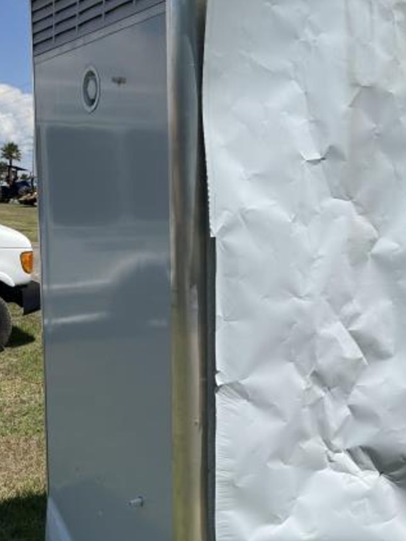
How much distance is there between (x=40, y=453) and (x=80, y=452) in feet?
7.46

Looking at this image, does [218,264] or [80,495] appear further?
[80,495]

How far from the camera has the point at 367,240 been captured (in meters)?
2.49

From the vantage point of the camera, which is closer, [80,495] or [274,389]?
[274,389]

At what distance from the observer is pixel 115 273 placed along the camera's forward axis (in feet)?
8.09

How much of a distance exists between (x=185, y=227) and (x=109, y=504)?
3.47 ft

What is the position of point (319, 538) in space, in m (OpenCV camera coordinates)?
(0.38, 0.86, 2.48)

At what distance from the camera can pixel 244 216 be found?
2.18 meters

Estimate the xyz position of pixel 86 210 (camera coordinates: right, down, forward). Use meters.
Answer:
(-0.39, -0.20, 2.62)

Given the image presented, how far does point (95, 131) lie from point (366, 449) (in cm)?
138

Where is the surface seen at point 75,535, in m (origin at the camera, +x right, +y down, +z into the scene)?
(-0.47, 0.98, 2.90)

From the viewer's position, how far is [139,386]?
2389 mm

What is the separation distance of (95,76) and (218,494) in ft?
4.39

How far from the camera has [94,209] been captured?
8.44 feet

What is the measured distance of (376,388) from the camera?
8.43 ft

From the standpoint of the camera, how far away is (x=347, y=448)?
2.52 m

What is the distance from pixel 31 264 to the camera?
791cm

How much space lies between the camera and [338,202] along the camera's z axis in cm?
240

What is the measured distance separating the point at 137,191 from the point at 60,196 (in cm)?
58

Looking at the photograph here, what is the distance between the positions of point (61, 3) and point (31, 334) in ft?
21.1

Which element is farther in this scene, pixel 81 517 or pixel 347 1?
pixel 81 517
